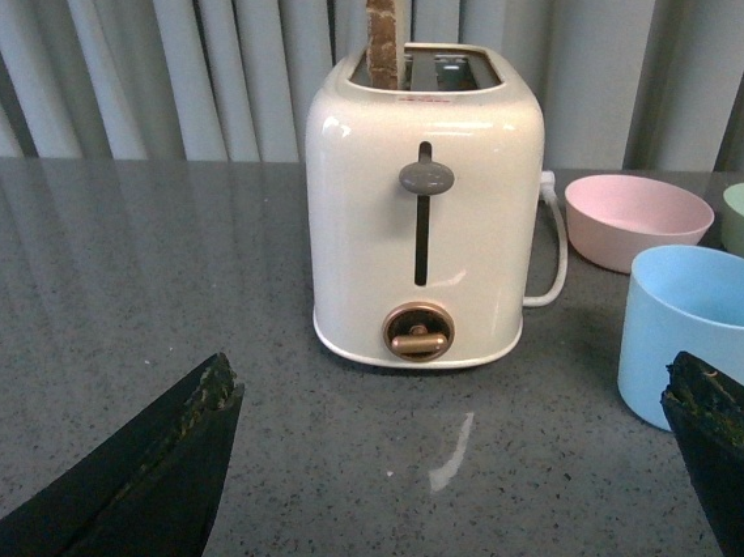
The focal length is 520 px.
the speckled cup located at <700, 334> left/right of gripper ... right
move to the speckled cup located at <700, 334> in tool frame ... 13.0 cm to the right, then 8.2 cm down, then 10.9 cm forward
